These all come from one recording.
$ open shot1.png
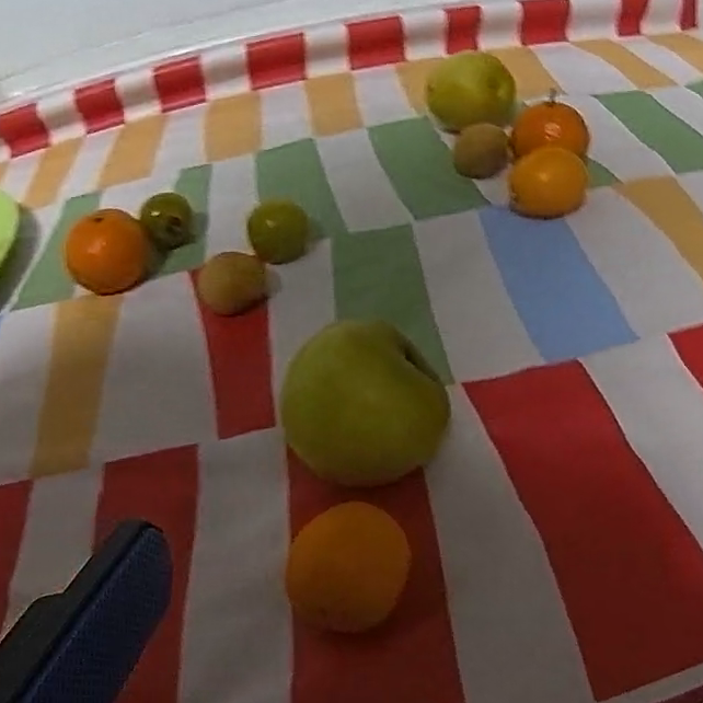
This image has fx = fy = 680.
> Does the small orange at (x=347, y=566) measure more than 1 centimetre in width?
yes
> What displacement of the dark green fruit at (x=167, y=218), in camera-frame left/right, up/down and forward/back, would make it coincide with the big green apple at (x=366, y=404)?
11.4 centimetres to the right, 7.2 centimetres down, 12.3 centimetres back
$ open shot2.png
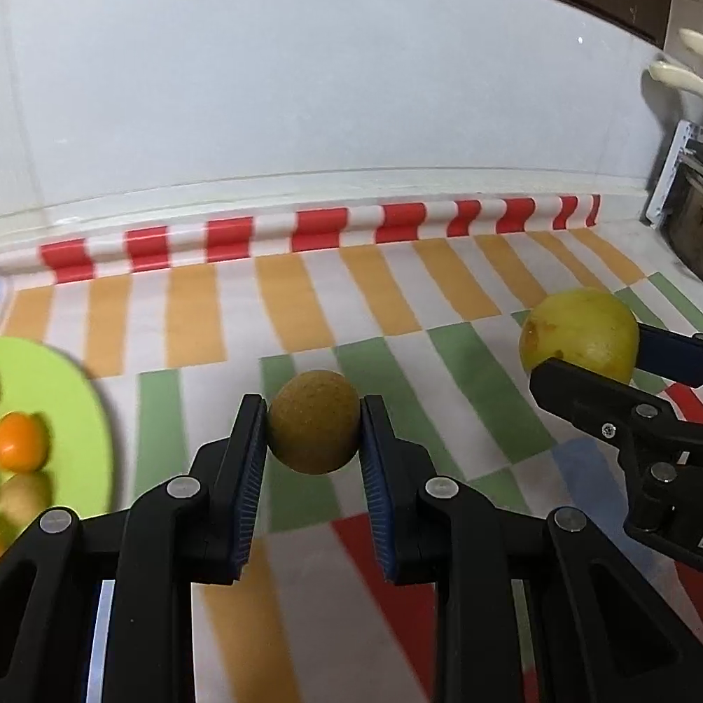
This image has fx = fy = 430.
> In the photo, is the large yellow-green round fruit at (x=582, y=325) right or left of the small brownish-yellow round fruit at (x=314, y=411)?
right
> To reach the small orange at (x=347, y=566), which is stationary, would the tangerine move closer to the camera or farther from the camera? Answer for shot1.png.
closer
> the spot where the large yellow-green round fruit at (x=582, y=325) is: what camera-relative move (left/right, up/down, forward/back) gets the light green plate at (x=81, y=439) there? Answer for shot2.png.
21.9 centimetres to the right, 6.5 centimetres up, 6.4 centimetres back
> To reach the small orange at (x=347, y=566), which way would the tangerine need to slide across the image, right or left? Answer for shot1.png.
right
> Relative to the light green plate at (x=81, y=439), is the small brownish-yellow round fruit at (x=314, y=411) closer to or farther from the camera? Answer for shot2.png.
closer
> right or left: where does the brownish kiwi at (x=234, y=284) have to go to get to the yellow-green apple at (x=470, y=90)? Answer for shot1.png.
right
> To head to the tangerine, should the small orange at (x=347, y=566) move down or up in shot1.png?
up
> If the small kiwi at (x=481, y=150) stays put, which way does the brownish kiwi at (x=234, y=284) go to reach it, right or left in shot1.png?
right
